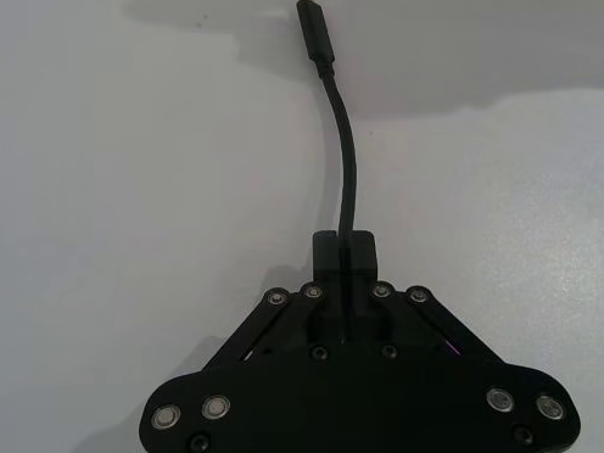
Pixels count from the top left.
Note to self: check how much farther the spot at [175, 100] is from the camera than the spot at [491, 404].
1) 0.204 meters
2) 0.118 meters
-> 2
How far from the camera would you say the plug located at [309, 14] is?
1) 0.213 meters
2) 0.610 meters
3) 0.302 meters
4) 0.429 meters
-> 1
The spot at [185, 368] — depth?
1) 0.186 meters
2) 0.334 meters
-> 1
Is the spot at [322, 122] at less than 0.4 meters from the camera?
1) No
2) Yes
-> 2
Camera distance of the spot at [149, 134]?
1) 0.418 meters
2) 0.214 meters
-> 2
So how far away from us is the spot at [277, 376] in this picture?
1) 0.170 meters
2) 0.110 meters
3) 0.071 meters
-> 2
